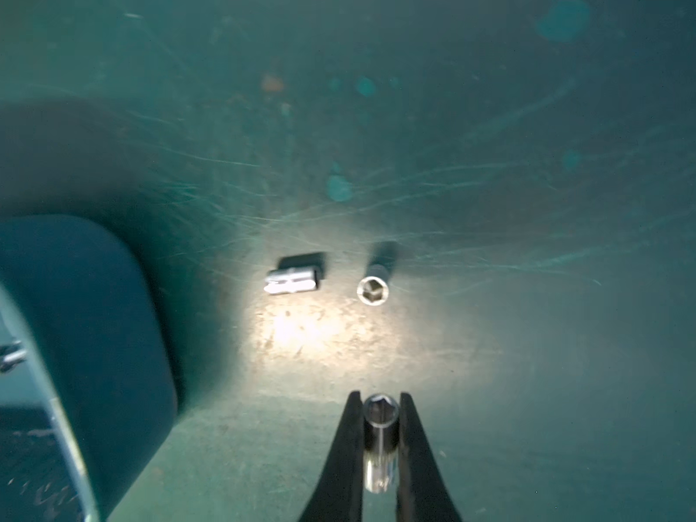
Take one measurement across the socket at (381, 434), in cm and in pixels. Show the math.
Real size ≈ 3.0 cm
Endpoints: (381, 394), (381, 493)
Size in the image = 493 − 394 = 99 px
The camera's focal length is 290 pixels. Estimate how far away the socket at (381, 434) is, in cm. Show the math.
Distance from the camera = focal length × real size ÷ size in the image = 290 × 3.0 ÷ 99 = 8.8 cm
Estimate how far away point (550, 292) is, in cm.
14.7
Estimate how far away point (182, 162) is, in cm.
15.3
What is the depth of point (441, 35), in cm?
12.8
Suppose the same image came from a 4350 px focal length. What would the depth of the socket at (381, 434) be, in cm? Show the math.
Distance from the camera = focal length × real size ÷ size in the image = 4350 × 3.0 ÷ 99 = 131.8 cm
